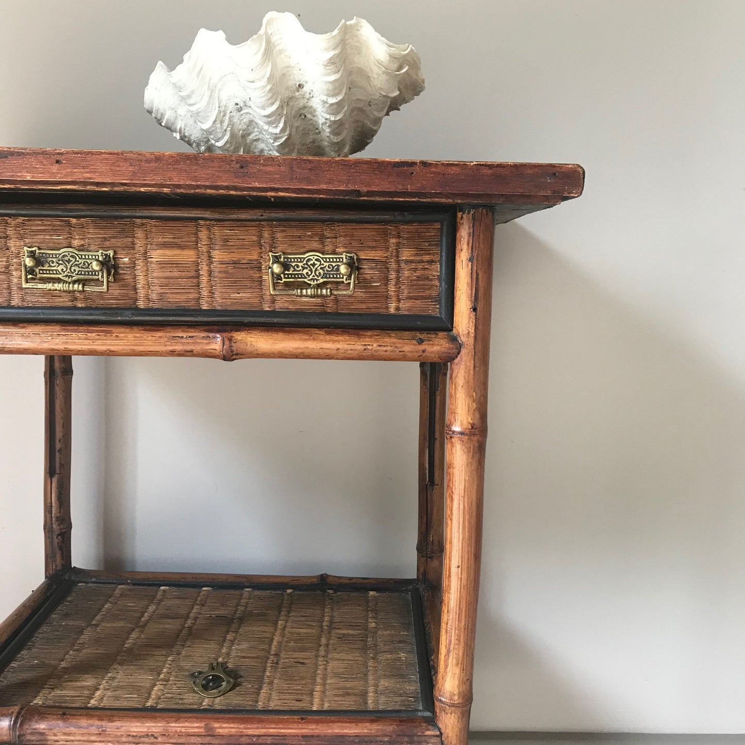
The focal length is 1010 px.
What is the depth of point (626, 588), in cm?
130.7
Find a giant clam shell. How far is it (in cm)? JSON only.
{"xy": [285, 88], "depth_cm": 90.6}
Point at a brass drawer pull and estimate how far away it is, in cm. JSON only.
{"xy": [67, 269], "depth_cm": 90.5}
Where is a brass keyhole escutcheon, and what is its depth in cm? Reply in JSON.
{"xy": [213, 680], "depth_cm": 101.3}
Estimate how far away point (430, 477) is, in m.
1.20
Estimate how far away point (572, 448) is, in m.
1.28
